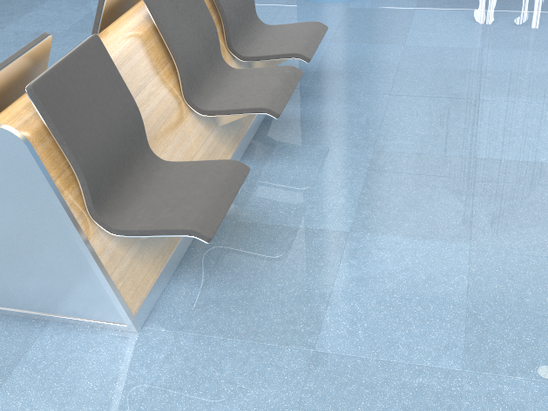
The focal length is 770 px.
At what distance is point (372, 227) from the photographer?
10.7 ft

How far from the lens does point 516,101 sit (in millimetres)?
4235

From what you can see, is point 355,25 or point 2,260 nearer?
point 2,260

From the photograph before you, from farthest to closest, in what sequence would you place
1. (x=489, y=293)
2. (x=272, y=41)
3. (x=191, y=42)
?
(x=272, y=41) → (x=191, y=42) → (x=489, y=293)

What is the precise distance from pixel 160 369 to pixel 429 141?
1.95 m

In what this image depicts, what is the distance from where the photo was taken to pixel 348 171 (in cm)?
366

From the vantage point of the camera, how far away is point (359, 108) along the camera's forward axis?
4257 mm

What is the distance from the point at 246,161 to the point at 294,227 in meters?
0.65

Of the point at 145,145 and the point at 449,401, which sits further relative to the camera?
the point at 145,145

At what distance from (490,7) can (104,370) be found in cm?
384

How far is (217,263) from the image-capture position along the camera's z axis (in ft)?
10.1

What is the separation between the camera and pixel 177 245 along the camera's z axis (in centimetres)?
312

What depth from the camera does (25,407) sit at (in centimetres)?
247

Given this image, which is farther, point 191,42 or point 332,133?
point 332,133

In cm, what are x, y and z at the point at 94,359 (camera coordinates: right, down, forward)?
(-62, 53, 264)

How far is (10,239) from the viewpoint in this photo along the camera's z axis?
2666 mm

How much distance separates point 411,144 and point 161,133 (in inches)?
52.7

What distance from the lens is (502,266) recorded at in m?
2.98

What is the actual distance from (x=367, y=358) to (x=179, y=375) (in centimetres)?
63

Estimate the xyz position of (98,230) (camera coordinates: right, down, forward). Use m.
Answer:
(-0.61, 0.09, 2.67)

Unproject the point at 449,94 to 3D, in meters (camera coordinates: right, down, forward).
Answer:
(0.99, -0.62, 4.36)

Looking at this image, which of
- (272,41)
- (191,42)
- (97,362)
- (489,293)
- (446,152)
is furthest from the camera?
(272,41)

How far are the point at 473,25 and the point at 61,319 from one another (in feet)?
12.0
